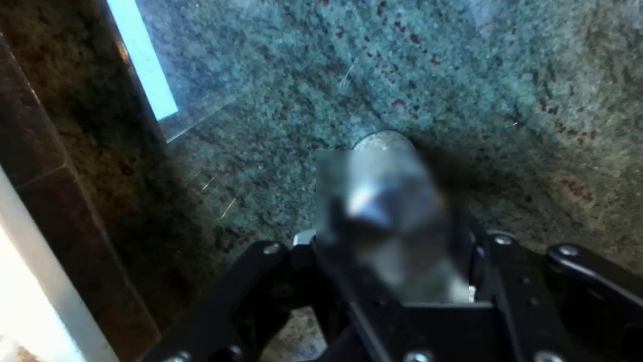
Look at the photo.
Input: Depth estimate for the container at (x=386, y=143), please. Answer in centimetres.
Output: Roughly 19.9 cm.
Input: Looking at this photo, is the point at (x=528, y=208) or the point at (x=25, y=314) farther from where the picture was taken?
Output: The point at (x=528, y=208).
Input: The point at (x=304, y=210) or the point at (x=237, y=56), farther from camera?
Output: The point at (x=304, y=210).
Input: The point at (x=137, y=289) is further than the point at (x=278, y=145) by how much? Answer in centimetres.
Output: Roughly 5.3 cm.
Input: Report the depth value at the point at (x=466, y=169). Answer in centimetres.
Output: Roughly 22.9 cm.
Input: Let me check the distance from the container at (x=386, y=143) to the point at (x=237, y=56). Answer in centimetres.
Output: Roughly 9.9 cm.
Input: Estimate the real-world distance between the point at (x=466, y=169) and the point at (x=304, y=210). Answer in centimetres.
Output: Roughly 10.7 cm.
